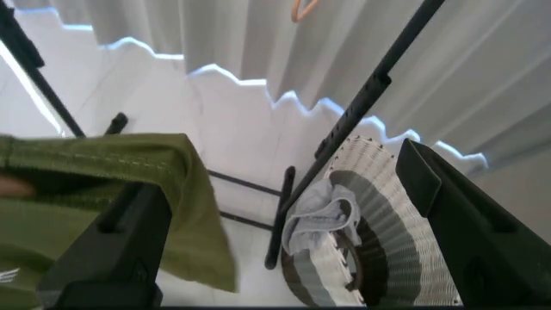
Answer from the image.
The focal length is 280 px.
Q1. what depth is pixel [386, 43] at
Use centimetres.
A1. About 102.7 centimetres.

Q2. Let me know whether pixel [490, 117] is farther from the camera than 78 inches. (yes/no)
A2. no

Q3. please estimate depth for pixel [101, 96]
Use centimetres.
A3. About 115.7 centimetres from the camera.

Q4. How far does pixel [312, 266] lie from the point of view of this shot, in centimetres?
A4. Pixel [312, 266] sits about 69.0 centimetres away.

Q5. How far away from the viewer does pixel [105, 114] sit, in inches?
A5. 44.2 inches.

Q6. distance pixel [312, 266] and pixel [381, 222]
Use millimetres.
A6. roughly 334 millimetres

